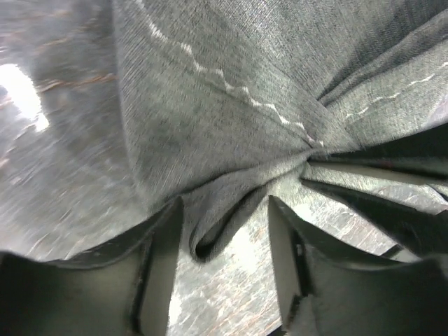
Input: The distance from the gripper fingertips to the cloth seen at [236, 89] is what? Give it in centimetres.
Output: about 6 centimetres
